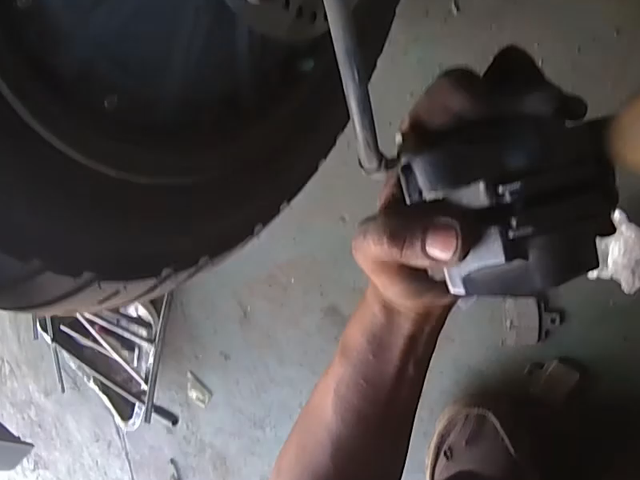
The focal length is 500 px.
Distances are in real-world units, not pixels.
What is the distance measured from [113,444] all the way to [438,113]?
748 mm

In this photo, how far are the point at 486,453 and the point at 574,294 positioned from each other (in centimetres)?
16.9

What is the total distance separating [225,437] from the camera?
0.602m

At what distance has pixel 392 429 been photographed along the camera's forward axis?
0.950ft

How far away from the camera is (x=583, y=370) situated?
15.49 inches

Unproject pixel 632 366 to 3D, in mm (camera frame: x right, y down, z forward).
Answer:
(278, 109, 371)

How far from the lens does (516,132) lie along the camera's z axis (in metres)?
0.168

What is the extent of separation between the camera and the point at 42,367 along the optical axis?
766 mm

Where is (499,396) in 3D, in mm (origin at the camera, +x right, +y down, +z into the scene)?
(165, 146, 423)

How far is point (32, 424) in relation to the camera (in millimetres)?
835

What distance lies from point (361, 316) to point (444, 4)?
306 mm

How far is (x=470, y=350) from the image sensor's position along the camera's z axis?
1.459ft

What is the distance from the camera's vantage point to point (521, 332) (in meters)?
0.413

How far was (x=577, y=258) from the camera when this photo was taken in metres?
0.174

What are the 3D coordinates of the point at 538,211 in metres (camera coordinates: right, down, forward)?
(0.078, -0.012, 0.166)
